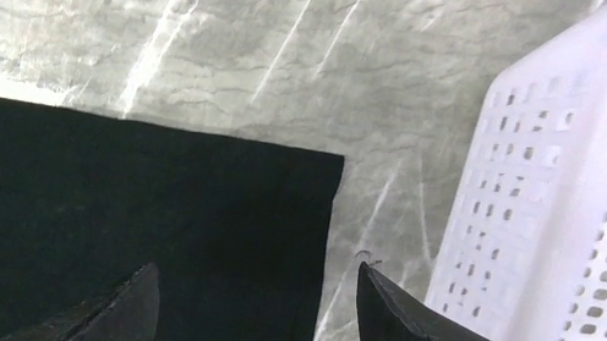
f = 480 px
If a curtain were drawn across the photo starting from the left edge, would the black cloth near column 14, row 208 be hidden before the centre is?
yes

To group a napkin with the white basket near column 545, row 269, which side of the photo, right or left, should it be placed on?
right

